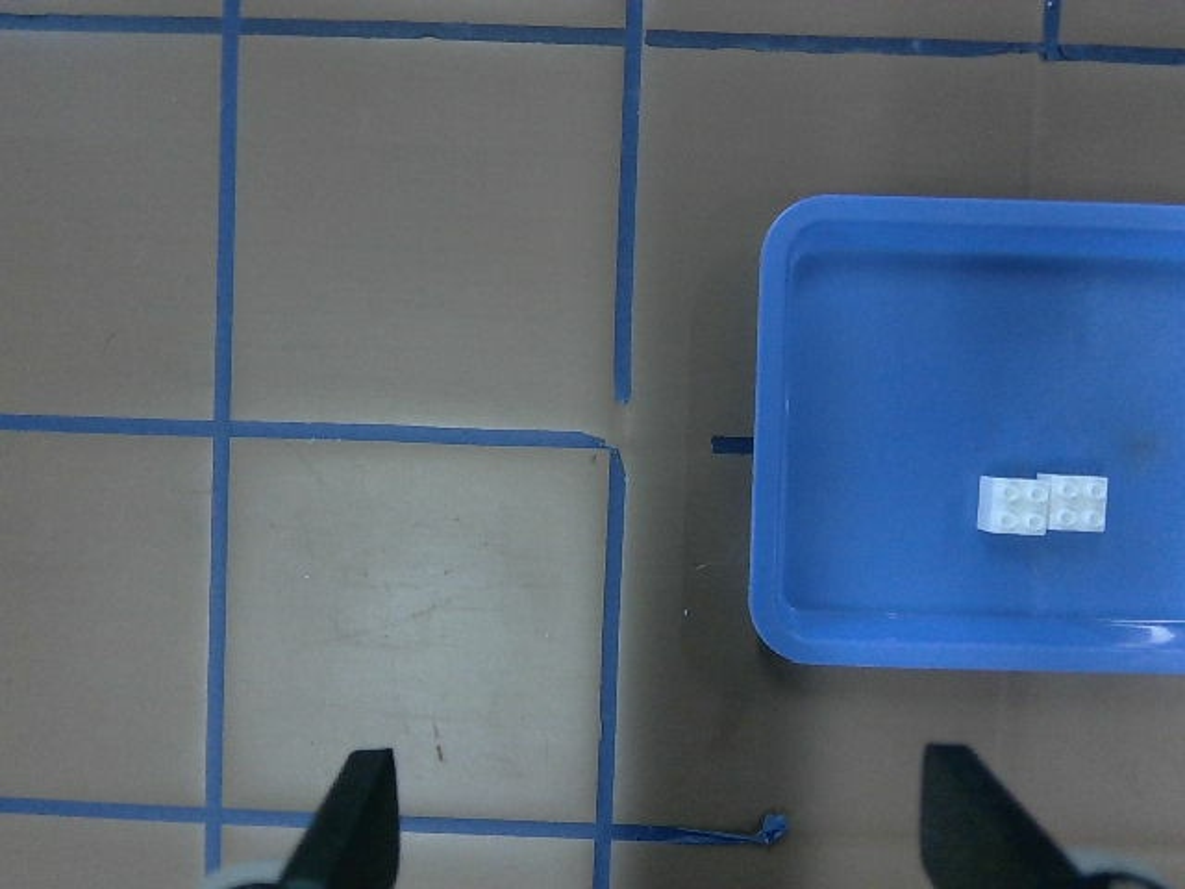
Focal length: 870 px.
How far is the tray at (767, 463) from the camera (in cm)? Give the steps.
Actual span ≈ 25.4 cm
Opposite edges: (965, 670), (977, 201)
Span in the image = √((977 − 965)² + (670 − 201)²) = 469 px
Depth = focal length × actual span / span in the image = 870 × 25.4 / 469 = 47.1 cm
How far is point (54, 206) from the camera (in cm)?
50.1
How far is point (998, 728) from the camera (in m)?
0.537
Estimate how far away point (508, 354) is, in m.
0.510
